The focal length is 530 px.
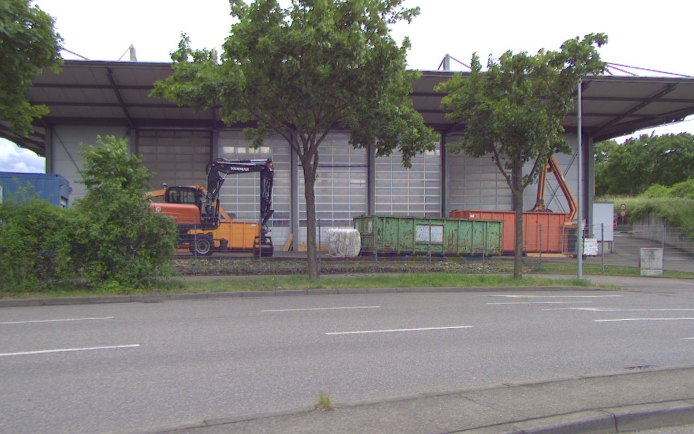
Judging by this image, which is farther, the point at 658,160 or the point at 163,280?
the point at 658,160

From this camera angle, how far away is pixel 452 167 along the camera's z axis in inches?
1422

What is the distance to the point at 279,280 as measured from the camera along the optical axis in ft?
51.6

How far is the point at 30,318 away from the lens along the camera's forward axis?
8.82 m

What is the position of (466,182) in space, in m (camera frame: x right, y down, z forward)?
(7.84, -2.13, 36.31)

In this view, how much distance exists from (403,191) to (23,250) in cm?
2568

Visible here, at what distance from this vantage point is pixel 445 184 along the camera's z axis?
117 ft

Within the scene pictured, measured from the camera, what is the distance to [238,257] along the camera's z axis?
20.9 m

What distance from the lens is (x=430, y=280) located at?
17.6 m

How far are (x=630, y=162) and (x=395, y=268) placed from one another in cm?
7264

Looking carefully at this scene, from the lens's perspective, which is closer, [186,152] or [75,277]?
[75,277]

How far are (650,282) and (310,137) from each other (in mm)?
13305

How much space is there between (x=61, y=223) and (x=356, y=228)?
14379 millimetres

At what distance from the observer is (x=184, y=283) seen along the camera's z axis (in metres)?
14.6

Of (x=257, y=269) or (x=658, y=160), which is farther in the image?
(x=658, y=160)

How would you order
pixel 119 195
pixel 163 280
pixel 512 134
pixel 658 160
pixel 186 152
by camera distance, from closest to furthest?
pixel 119 195 < pixel 163 280 < pixel 512 134 < pixel 186 152 < pixel 658 160

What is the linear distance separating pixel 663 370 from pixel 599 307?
687 centimetres

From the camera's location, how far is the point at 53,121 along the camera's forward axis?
30.4 m

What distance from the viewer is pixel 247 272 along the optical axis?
18.8 meters

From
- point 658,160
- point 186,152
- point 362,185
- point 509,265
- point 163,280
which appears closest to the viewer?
point 163,280

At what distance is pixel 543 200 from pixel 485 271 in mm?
19094

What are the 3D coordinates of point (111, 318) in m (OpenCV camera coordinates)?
(-4.20, 1.75, 8.92)

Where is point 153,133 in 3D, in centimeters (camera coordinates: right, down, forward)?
(-1207, -499, 3186)
